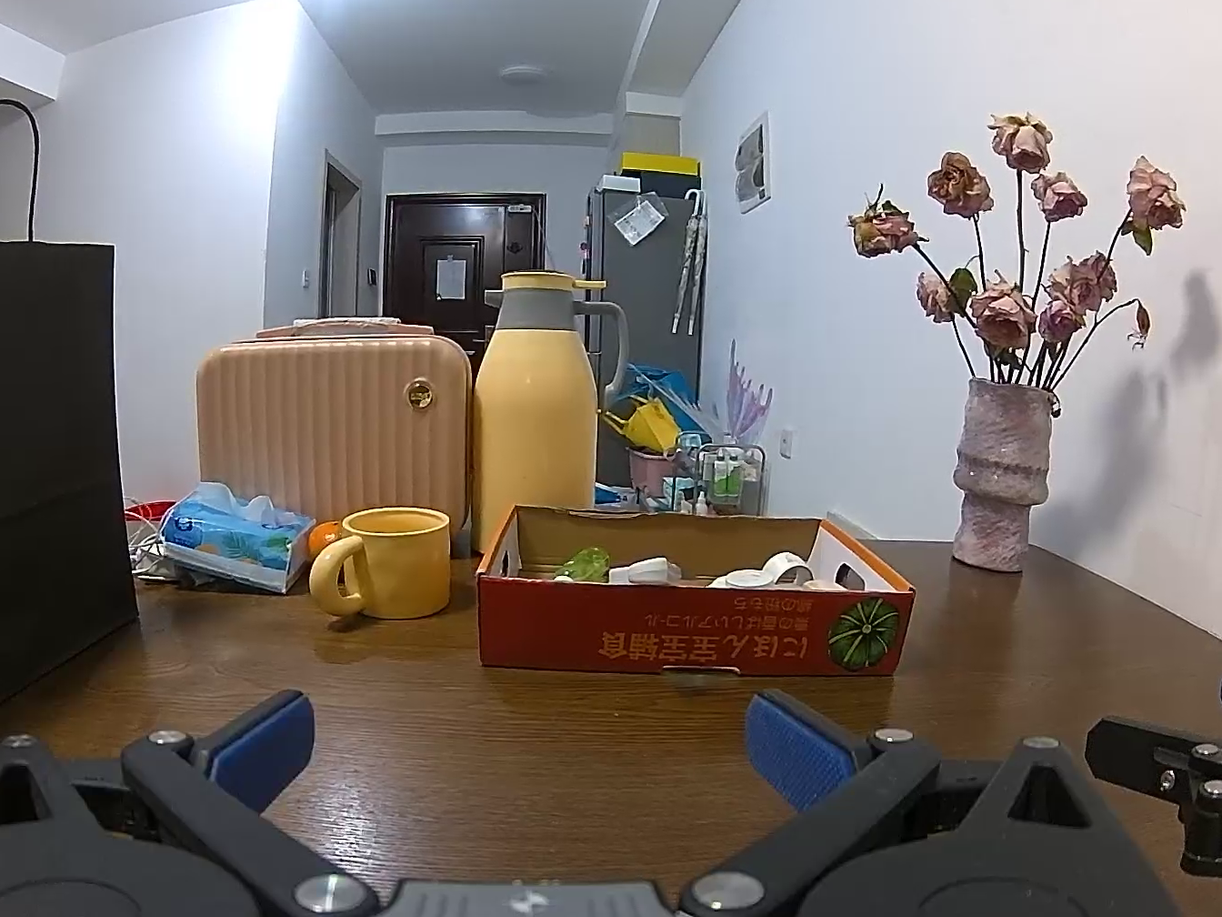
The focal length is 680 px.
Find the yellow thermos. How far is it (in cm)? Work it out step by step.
Location: (535, 418)
Endpoints: (534, 504), (563, 274)
Size in pixels = sqrt((563 - 534)^2 + (504 - 274)^2) = 232 px
True size ≈ 24.9 cm
Depth = focal length * true size / size in pixels = 680 * 24.9 / 232 = 73.0 cm
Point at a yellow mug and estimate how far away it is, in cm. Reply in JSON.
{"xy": [389, 564], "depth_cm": 55.5}
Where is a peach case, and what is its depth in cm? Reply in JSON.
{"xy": [335, 418], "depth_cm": 68.5}
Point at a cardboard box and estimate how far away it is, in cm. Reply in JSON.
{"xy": [694, 628], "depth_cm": 46.5}
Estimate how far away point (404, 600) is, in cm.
56.6
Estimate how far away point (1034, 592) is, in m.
0.649
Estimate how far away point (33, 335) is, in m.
0.379
